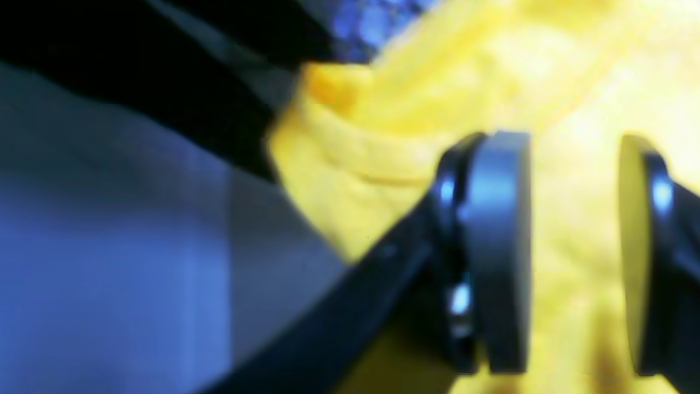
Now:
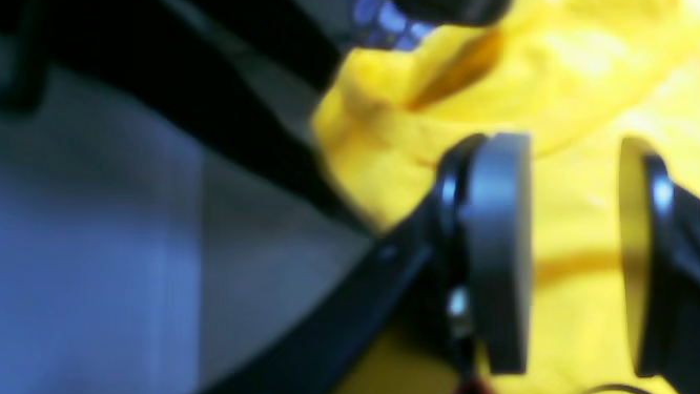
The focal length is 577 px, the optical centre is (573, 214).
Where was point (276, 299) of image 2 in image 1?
[292, 307]
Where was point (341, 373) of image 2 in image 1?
on the gripper
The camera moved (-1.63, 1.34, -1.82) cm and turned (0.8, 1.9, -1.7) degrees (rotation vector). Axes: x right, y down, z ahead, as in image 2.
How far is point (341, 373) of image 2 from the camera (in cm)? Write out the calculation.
In image 1: it moves with the camera, so can't triangulate
Estimated depth ≈ 6.2 cm
